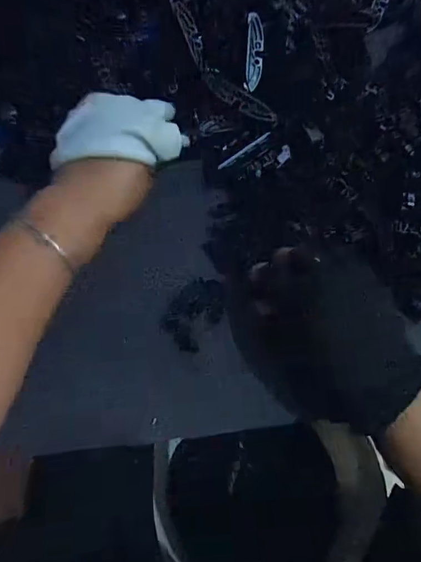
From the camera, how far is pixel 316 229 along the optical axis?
13.98 inches

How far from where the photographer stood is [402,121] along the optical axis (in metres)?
0.387

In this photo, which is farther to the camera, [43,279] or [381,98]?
[381,98]

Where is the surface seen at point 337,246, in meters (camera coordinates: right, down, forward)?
(0.101, -0.028, 0.342)

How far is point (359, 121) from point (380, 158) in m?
0.046

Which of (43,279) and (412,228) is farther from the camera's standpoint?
(412,228)

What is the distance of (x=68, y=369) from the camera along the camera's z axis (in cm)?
30.2

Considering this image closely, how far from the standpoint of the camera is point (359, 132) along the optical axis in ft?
1.281

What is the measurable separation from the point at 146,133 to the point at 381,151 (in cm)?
20.5

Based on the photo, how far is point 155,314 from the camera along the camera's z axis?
1.139ft

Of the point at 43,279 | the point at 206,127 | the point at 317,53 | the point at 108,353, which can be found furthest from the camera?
the point at 317,53

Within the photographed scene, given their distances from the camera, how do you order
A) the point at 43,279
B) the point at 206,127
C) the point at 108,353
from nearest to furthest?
the point at 43,279
the point at 108,353
the point at 206,127

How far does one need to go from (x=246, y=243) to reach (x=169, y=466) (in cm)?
18.4

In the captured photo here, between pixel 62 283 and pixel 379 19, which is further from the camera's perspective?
pixel 379 19

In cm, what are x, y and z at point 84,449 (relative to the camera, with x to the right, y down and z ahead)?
(-8.4, 11.3, 28.8)

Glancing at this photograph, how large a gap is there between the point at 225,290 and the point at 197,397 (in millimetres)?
88

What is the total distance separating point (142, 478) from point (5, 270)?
167 mm

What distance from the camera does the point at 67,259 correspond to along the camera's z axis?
0.977 ft

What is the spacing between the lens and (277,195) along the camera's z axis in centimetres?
37.9

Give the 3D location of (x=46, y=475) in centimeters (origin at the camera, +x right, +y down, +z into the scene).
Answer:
(-10.3, 12.3, 27.1)

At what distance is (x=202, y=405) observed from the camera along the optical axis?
1.044 feet

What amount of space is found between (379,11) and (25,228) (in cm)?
44.7

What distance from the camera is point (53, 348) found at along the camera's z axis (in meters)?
0.300
